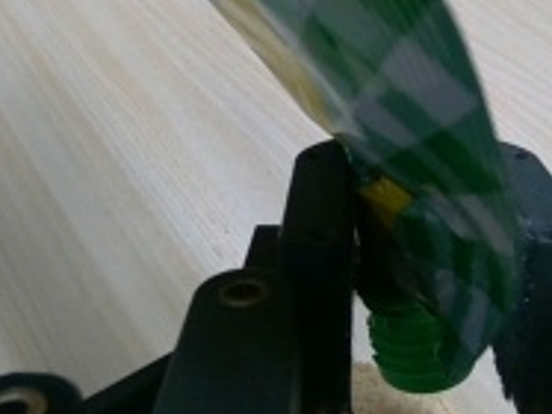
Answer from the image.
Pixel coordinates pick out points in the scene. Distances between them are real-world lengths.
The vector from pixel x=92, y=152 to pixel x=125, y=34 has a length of 8.4cm.
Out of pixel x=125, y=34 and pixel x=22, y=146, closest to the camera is pixel x=22, y=146.
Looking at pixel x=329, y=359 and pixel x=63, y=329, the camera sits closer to pixel x=329, y=359.
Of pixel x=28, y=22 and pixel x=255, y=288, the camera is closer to pixel x=255, y=288.
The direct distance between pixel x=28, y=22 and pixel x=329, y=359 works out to 29.2cm.
